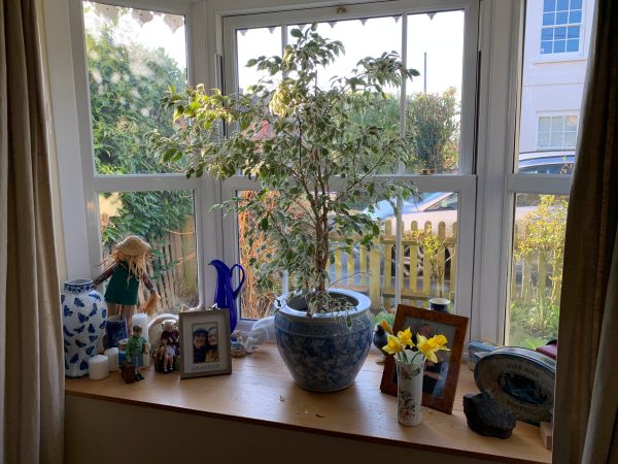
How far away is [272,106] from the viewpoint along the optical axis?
136 cm

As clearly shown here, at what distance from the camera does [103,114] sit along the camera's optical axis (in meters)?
1.76

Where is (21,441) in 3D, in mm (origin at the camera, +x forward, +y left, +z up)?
(1371, 843, -614)

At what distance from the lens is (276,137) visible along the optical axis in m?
1.36

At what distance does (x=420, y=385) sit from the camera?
4.34ft

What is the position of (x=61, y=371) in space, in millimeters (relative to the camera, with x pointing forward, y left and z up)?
(1488, 787, -443)

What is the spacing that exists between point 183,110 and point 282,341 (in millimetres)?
760

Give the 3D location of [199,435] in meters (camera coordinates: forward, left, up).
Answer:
(1.50, 0.35, -0.65)

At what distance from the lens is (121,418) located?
156 centimetres

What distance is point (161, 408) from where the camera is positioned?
4.85 feet

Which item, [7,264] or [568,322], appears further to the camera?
[7,264]

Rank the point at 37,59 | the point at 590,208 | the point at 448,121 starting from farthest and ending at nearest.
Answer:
1. the point at 448,121
2. the point at 37,59
3. the point at 590,208

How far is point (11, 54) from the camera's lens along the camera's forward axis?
130 centimetres

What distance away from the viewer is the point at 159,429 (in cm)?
154

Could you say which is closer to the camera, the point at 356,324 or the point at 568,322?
the point at 568,322

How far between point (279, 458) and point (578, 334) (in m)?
0.92

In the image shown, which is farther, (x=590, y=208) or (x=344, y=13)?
(x=344, y=13)

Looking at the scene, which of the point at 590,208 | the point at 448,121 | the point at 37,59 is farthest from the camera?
the point at 448,121

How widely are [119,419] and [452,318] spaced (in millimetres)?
1138

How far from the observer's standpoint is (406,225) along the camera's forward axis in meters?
1.71

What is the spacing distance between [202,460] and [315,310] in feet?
2.02

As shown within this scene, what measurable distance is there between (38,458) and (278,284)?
38.2 inches

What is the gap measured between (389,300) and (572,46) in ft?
3.31
